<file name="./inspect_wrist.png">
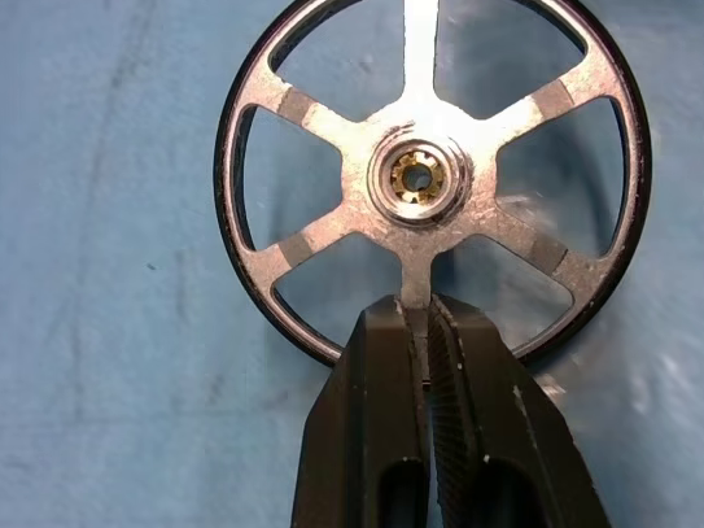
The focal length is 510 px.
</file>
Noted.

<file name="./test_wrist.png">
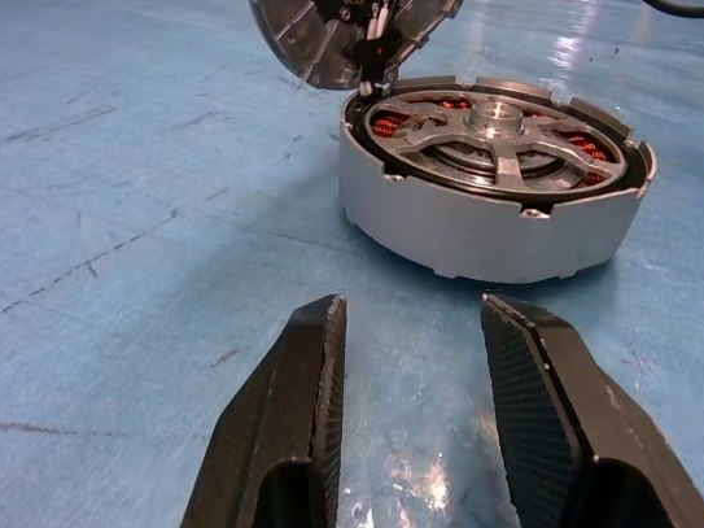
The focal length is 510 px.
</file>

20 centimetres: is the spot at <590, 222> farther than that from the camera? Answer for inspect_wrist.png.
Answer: No.
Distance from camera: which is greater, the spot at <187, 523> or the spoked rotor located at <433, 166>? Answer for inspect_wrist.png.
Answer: I'd go with the spot at <187, 523>.
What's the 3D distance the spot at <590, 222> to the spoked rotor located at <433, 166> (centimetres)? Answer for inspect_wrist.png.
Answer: It comes to 4.6 centimetres.
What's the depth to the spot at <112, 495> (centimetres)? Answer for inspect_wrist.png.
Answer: 13.0 centimetres from the camera.
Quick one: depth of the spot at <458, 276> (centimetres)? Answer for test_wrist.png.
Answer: About 15.1 centimetres from the camera.
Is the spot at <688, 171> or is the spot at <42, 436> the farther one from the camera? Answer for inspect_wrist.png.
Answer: Looks like the spot at <42, 436>.
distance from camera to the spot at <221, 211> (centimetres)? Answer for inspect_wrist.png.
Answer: Around 10.7 centimetres.
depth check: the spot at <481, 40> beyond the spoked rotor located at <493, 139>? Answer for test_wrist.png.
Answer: Yes.
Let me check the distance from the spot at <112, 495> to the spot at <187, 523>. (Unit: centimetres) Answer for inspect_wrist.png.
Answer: About 2.3 centimetres, straight-line.
